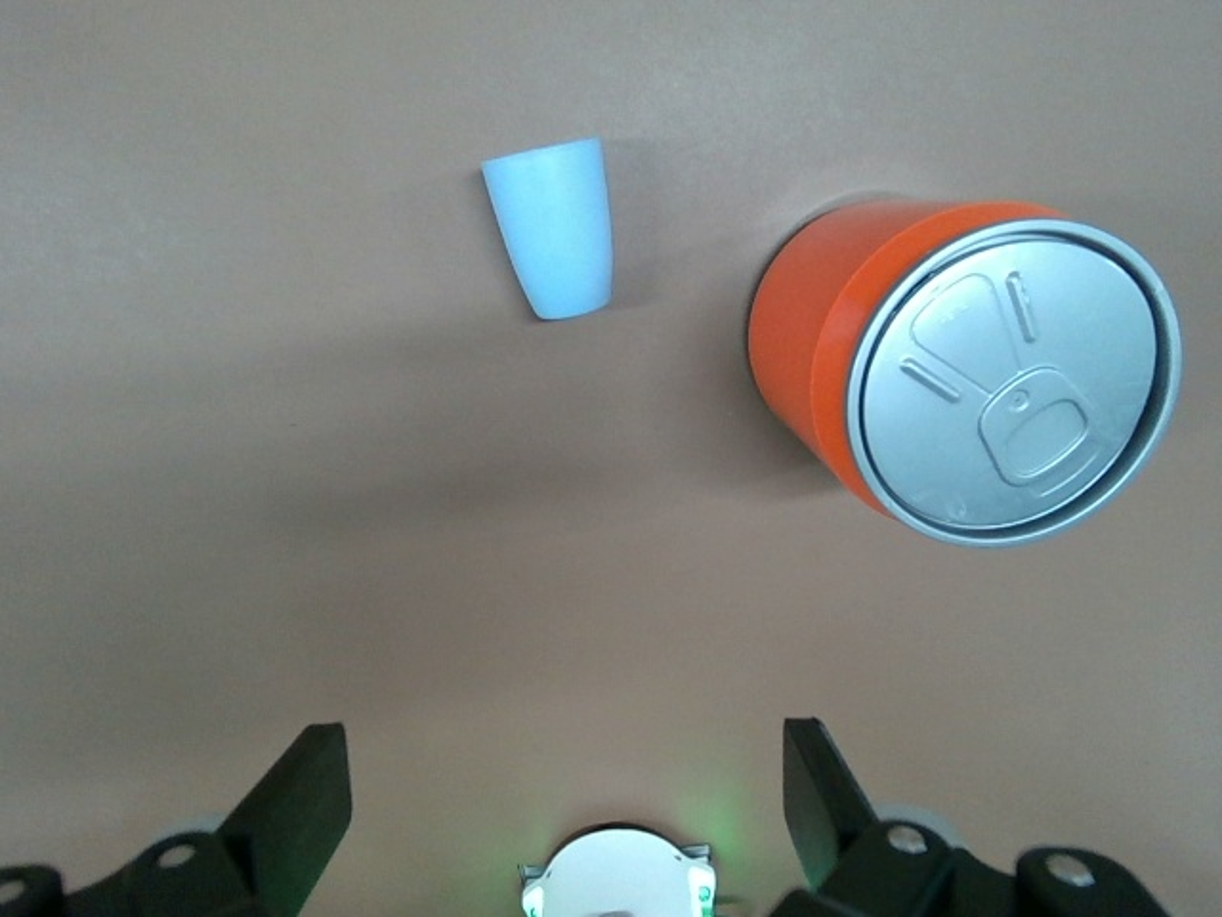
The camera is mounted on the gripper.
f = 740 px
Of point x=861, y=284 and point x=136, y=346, point x=861, y=284 is higher.
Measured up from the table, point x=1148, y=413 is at 20 cm.
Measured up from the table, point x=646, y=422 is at 0 cm.
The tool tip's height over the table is 42 cm.
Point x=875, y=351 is 20 cm above the table.
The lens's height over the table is 55 cm.
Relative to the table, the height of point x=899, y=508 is 21 cm.
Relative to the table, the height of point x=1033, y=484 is 21 cm.
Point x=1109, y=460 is 20 cm above the table.
